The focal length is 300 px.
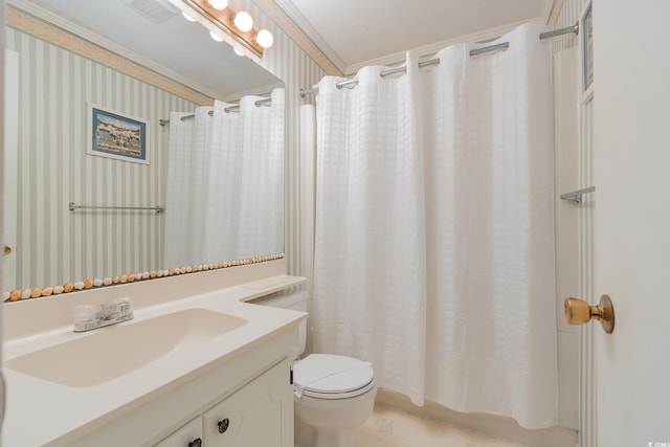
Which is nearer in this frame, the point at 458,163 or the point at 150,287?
the point at 150,287

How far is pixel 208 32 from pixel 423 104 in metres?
1.14

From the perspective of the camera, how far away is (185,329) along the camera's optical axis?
1.07 m

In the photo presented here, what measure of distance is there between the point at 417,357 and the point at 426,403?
0.38 metres

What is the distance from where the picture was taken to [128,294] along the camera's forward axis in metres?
1.04

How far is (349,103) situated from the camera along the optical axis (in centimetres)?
192

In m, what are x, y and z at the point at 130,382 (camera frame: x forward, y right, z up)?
(0.60, -0.41, -0.32)

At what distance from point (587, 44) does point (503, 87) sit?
13.4 inches

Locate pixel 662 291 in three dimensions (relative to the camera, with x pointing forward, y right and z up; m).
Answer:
(0.38, 0.41, -0.08)

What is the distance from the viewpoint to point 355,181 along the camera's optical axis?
1.82m

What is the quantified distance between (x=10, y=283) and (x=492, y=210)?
1.84 meters

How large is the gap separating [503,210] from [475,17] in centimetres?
128

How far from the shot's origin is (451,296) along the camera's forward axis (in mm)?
1591

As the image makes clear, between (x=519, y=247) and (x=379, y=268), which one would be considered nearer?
(x=519, y=247)

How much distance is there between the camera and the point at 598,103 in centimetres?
59

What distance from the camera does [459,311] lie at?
158 centimetres

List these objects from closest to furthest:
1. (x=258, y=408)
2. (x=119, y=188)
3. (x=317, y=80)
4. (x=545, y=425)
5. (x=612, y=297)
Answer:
(x=612, y=297) → (x=258, y=408) → (x=119, y=188) → (x=545, y=425) → (x=317, y=80)

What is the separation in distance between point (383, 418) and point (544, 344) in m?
0.96

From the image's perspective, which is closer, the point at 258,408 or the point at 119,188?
the point at 258,408

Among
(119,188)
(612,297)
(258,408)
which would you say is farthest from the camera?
(119,188)

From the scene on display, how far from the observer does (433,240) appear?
1676mm

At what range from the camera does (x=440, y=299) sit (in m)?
1.65

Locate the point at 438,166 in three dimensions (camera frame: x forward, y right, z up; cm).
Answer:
(166, 56, 31)
